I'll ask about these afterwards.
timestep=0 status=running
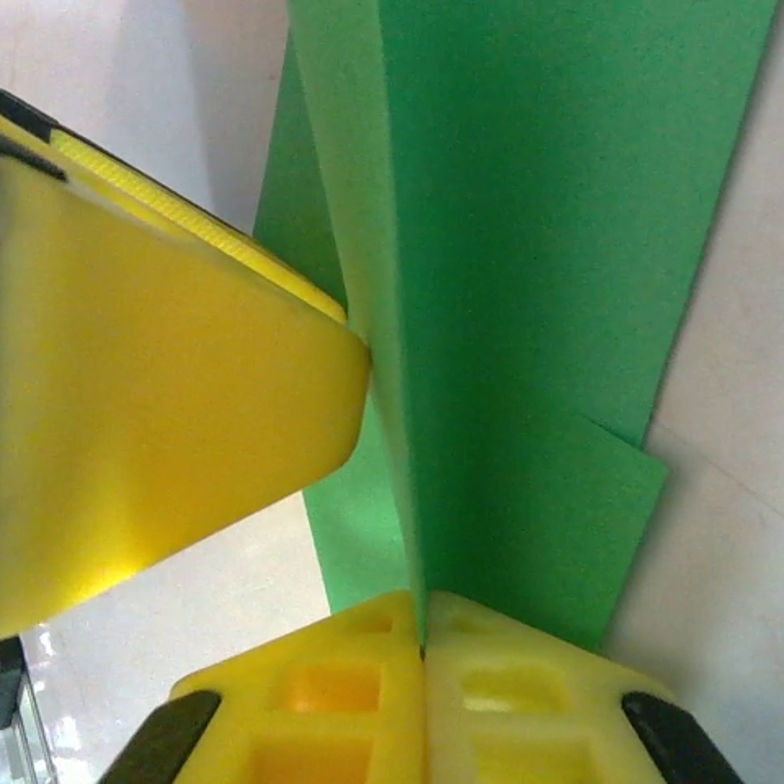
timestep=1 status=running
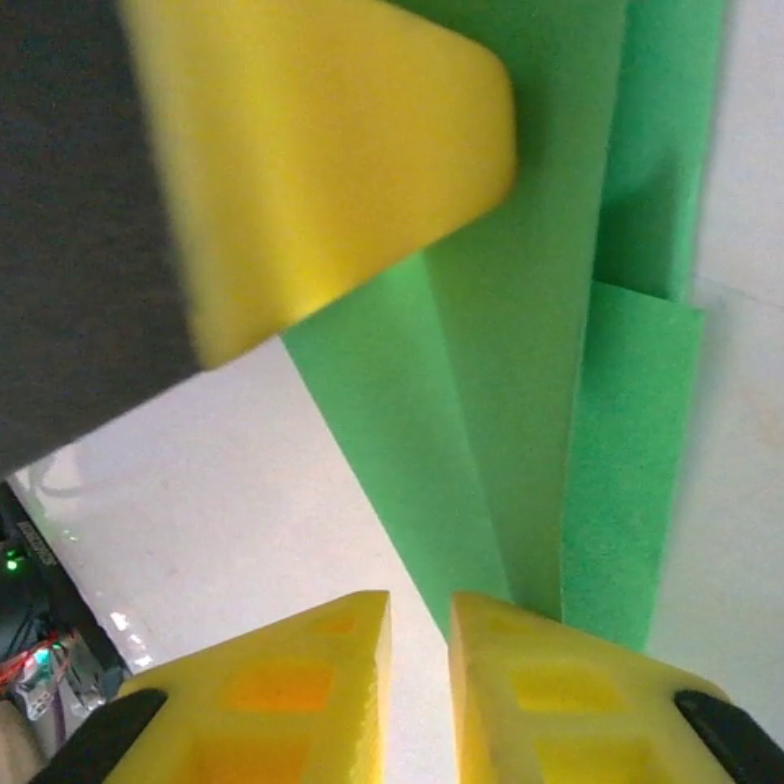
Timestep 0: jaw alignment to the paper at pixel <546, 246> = 1 in right / 2 in up
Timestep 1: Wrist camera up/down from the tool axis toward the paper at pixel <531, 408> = up
